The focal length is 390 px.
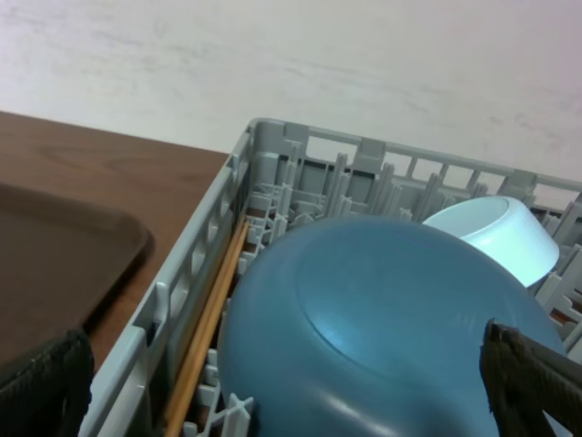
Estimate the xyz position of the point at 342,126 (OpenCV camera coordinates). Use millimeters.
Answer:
(76, -135, 584)

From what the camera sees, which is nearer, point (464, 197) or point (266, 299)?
point (266, 299)

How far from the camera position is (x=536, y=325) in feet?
0.703

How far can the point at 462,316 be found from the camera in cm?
20.3

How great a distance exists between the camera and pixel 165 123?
0.598m

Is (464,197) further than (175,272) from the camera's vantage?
Yes

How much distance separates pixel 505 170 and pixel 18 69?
0.683 m

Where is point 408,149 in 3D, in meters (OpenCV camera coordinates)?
(0.139, -0.082, 0.472)

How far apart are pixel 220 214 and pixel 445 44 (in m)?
0.401

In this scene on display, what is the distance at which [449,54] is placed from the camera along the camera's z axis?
1.735ft

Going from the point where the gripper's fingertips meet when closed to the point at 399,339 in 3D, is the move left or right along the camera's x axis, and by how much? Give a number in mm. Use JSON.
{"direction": "right", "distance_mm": 54}

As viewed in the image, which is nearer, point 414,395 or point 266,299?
point 414,395

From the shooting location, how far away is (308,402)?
168 millimetres

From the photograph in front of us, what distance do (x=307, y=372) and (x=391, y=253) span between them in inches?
3.71

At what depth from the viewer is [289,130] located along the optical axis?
48.0 centimetres

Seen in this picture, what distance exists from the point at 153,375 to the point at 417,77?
50.4 cm

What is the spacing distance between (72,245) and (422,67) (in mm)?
483

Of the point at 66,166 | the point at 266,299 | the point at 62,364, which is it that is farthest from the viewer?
the point at 66,166

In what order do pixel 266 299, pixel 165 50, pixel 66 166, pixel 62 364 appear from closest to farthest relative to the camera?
1. pixel 62 364
2. pixel 266 299
3. pixel 66 166
4. pixel 165 50

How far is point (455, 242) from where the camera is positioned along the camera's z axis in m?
0.259

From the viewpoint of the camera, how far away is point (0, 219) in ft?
1.227

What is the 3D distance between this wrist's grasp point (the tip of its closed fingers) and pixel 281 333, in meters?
0.096

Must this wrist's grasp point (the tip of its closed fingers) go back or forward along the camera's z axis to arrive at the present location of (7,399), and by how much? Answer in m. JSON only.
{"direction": "back", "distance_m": 0.029}

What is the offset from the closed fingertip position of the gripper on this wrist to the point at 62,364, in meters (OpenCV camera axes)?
(-0.045, -0.004, -0.014)

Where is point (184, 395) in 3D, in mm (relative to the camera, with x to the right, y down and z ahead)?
(-65, 109, 239)

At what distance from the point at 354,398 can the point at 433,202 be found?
37.8 cm

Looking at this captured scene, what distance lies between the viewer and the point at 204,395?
0.247 metres
